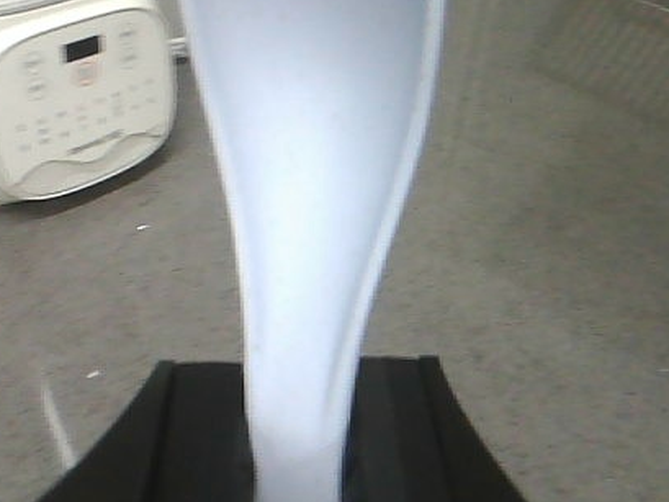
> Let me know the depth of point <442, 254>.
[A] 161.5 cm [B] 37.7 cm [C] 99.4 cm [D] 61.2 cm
D
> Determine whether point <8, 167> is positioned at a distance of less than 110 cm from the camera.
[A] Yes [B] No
A
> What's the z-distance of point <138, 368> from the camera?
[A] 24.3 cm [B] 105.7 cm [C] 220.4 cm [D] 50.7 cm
D
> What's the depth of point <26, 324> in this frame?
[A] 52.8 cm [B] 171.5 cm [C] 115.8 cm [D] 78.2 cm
A
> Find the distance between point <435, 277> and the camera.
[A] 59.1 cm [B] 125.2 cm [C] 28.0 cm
A
